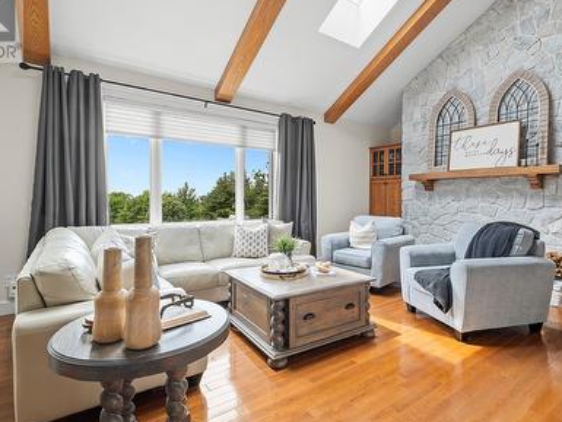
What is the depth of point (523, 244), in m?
2.641
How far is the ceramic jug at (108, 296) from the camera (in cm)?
109.7
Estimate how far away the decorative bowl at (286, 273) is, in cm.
253.3
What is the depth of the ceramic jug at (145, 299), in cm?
106.5
